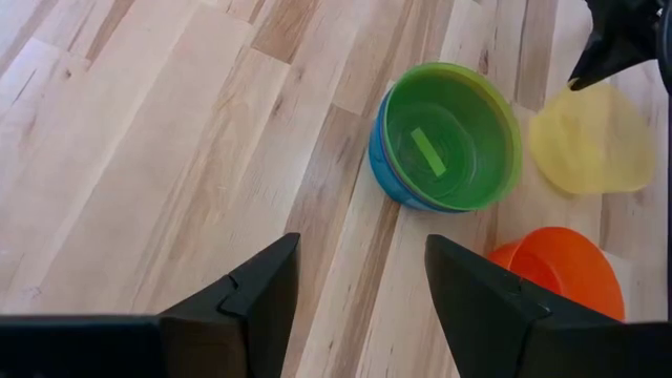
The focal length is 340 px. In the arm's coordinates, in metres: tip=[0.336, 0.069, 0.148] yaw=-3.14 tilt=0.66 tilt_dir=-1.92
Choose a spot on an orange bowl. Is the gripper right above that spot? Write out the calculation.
Orange bowl: pixel (557, 258)
Where the gripper would land: (297, 271)
Offset right in the picture ≈ 0.241 m
Offset up in the picture ≈ 0.013 m
Picture right, in the arm's axes = (cos(yaw), sin(yaw)) = (cos(-3.14), sin(-3.14)) = (-1.000, -0.002)
Picture up, in the arm's axes = (-sin(yaw), cos(yaw)) = (0.002, -1.000)
Move = offset right × picture right + offset up × picture up = 0.241 × (-1.000, -0.002) + 0.013 × (0.002, -1.000) = (-0.241, -0.013) m
Target = tip + move = (0.336, 0.069) + (-0.241, -0.013) = (0.095, 0.056) m
Length of the move = √((-0.241)² + (-0.013)²) = 0.241 m
Lined up (within 0.02 m)? 0.241 ≥ 0.02, so no
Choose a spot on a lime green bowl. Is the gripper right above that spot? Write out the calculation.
Lime green bowl: pixel (452, 131)
Where the gripper would land: (297, 271)
Offset right in the picture ≈ 0.133 m
Offset up in the picture ≈ 0.124 m
Picture right, in the arm's axes = (cos(yaw), sin(yaw)) = (cos(-3.14), sin(-3.14)) = (-1.000, -0.002)
Picture up, in the arm's axes = (-sin(yaw), cos(yaw)) = (0.002, -1.000)
Move = offset right × picture right + offset up × picture up = 0.133 × (-1.000, -0.002) + 0.124 × (0.002, -1.000) = (-0.133, -0.124) m
Target = tip + move = (0.336, 0.069) + (-0.133, -0.124) = (0.203, -0.055) m
Length of the move = √((-0.133)² + (-0.124)²) = 0.182 m
Lined up (within 0.02 m)? 0.182 ≥ 0.02, so no
